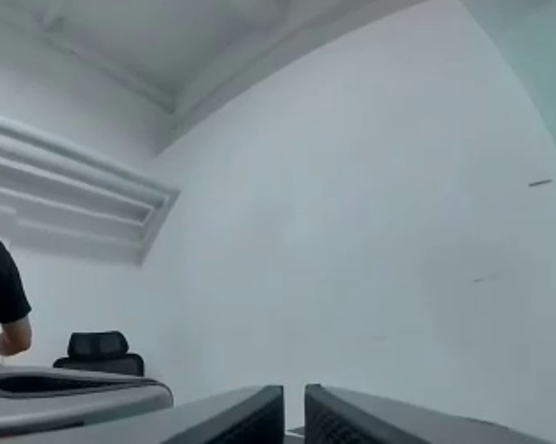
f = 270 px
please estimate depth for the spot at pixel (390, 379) 794mm.
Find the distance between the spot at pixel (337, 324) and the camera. 968mm.
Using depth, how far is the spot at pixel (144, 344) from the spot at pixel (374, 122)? 1978mm.
